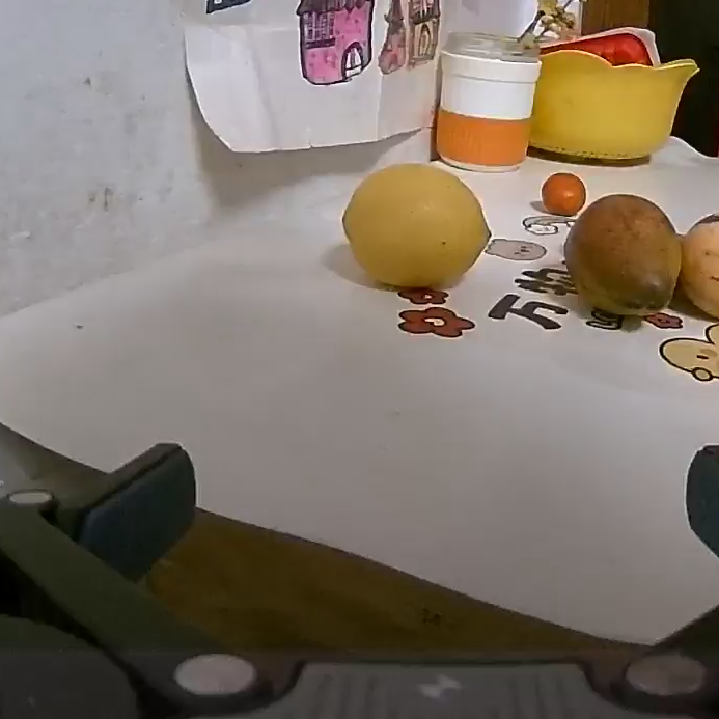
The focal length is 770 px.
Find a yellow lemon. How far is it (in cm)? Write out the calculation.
Position in the image: (413, 222)
Opposite edges: (342, 226), (486, 226)
Span in pixels = 486 - 342 = 144 px
True span ≈ 6.4 cm
Depth = focal length · true span / span in pixels = 770 · 6.4 / 144 = 34.2 cm
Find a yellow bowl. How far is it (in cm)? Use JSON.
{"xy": [591, 109], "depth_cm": 66.6}
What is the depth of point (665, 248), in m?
0.319
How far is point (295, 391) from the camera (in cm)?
24.9
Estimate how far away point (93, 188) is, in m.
0.306
